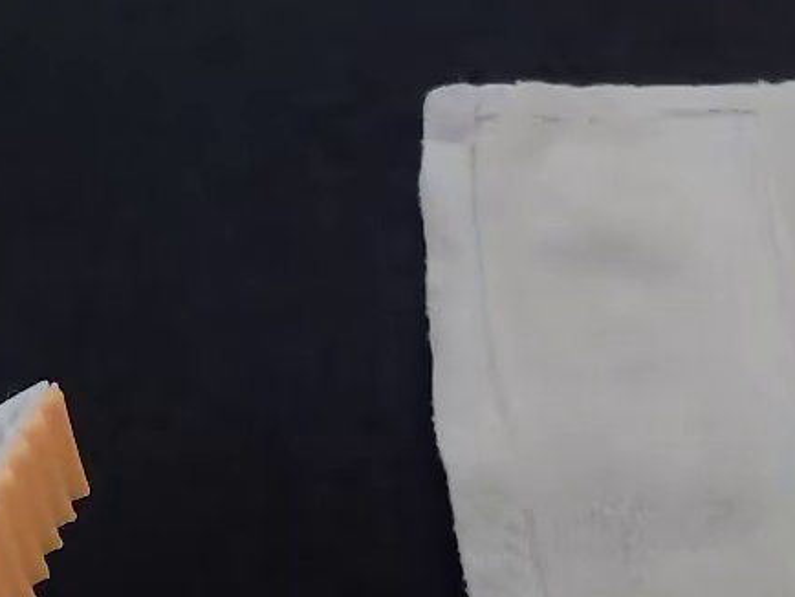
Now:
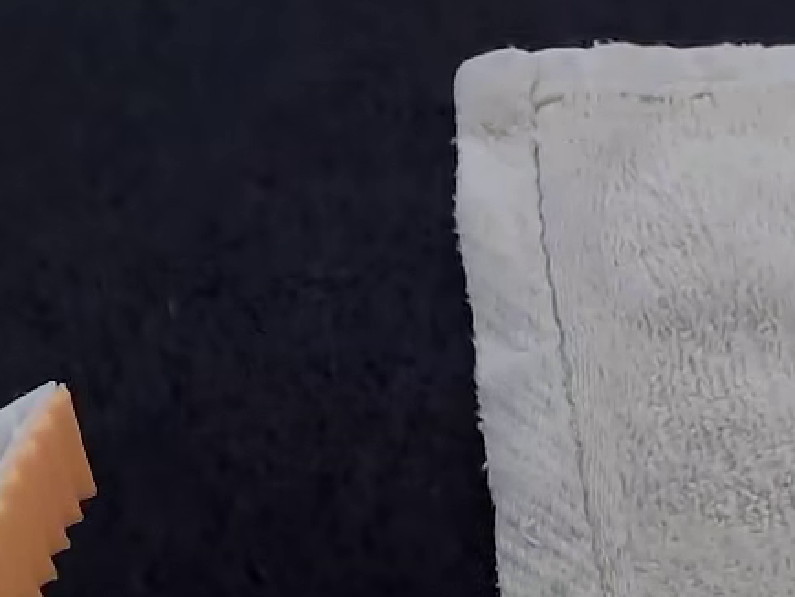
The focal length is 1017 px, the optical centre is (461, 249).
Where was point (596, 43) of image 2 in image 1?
[519, 82]
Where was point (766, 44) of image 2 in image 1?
[638, 86]
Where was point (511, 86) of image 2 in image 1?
[462, 111]
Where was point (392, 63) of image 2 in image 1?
[383, 93]
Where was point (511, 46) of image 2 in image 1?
[463, 81]
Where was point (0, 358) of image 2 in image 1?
[108, 273]
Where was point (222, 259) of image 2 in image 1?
[266, 213]
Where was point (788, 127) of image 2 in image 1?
[650, 139]
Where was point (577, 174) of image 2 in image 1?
[502, 166]
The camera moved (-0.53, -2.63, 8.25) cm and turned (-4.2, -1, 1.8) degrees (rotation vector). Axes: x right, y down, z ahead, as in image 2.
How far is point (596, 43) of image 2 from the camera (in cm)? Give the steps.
Same point in image 1: (519, 82)
Lens distortion: small
Without the rotation = (519, 82) rotated by (4.2, 1, -1.8) degrees = (531, 2)
Disparity in x = 531 - 596 = -65 px
Pixels from centre = 531 - 461 = 70 px
Depth = (focal length · move right - pixels from centre · move ahead) / disparity = (1017 · (-0.53) - 70 · 8.25) / (-65) = (-539.01 - 577.5) / (-65) = -1116.51 / (-65) = 17.2 cm
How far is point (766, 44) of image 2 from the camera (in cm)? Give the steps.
Same point in image 1: (638, 86)
Lens distortion: too large to triangulate
Depth by eye ≈ 17.5 cm
